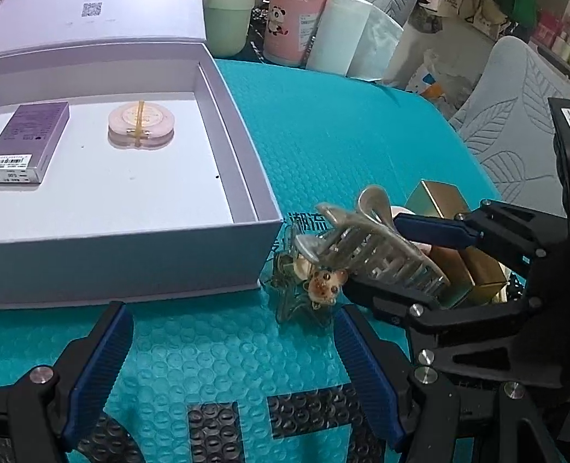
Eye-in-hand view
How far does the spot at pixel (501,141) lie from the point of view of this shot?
43.4 centimeters
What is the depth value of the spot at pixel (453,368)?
11.2 centimeters
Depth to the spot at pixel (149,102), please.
27.7 centimeters
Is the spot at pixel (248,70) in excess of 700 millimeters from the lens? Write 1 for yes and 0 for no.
0
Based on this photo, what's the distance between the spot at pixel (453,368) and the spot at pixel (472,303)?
12.5 centimeters
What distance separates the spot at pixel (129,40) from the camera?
24.0 centimeters
